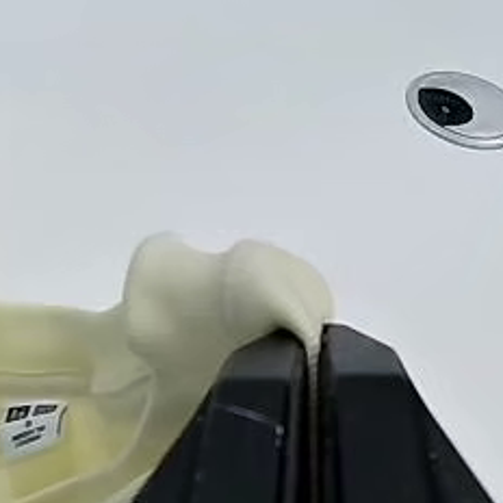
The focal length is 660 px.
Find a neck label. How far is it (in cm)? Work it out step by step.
Location: (33, 428)
Edge pixels: (33, 400), (33, 454)
Span in the image = 454 - 400 = 54 px
True span ~ 1.4 cm
Distance from the camera = focal length * true span / span in the image = 660 * 1.4 / 54 = 17.1 cm
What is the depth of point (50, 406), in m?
0.179
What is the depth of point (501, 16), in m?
0.386
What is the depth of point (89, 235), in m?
0.233
